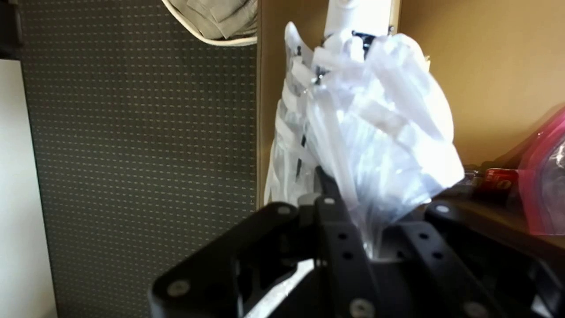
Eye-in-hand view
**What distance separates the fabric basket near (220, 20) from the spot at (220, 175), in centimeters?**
Best guess: 55.9 centimeters.

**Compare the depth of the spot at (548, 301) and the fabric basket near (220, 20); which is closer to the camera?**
Pretty sure it's the spot at (548, 301).

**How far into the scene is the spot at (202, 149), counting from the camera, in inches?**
42.0 inches from the camera.

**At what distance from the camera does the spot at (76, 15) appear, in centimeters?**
Its depth is about 106.8 centimeters.

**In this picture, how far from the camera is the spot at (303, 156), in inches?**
6.3 inches from the camera.

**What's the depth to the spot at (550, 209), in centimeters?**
About 36.8 centimeters from the camera.

